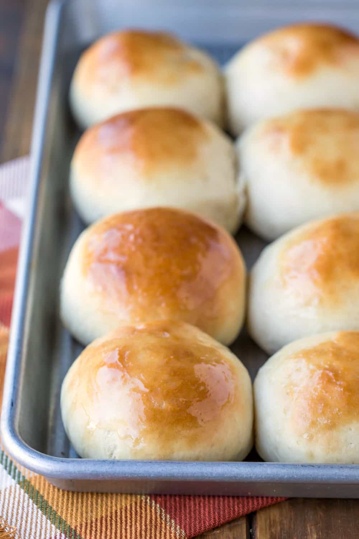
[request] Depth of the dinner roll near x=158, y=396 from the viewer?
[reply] 38 centimetres
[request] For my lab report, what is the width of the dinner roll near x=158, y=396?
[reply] 7 centimetres
